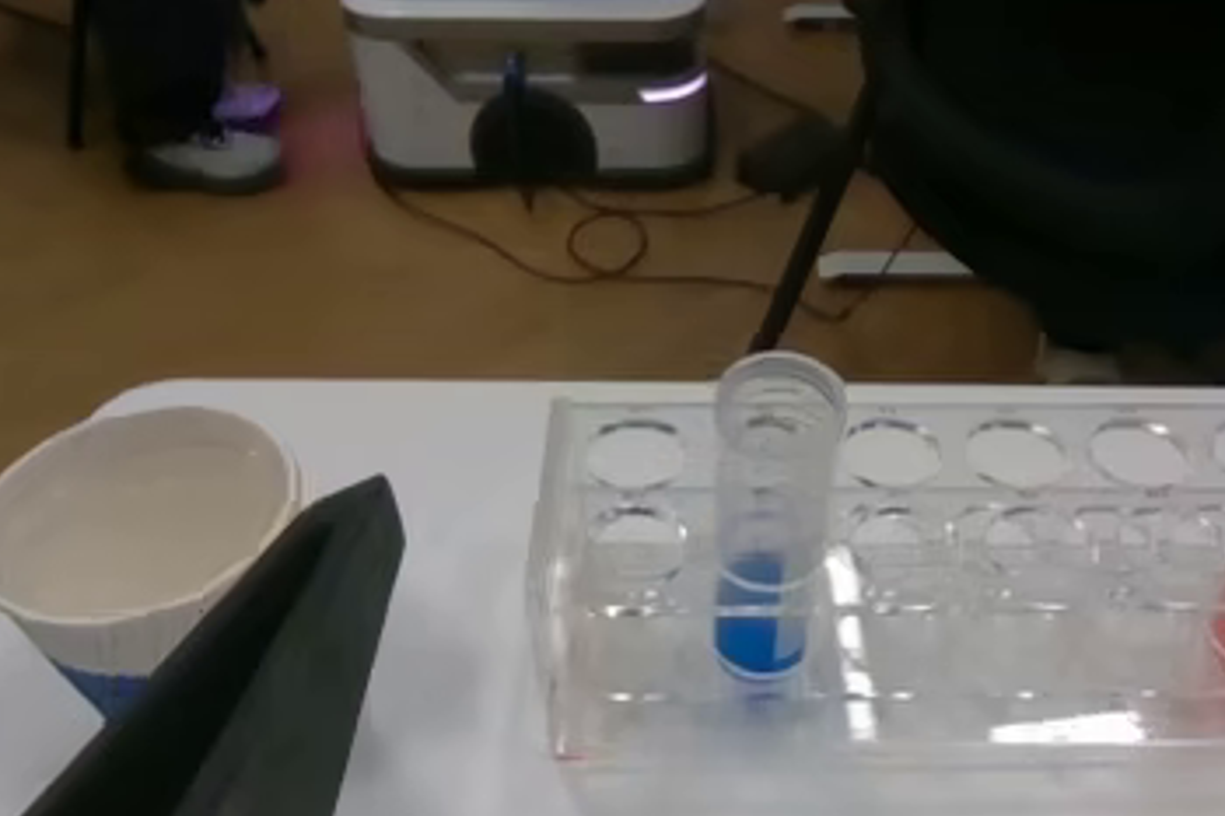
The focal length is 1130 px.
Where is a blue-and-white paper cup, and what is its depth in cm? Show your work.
Position in the image: (131, 555)
Endpoints: (21, 633), (225, 411)
Size in pixels = √((225 − 21)² + (633 − 411)²) = 301 px
Actual size ≈ 7.8 cm
Depth = focal length × actual size ÷ size in pixels = 1130 × 7.8 ÷ 301 = 29.3 cm
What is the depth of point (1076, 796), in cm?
33.1
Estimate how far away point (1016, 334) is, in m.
1.671
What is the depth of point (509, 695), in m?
0.350
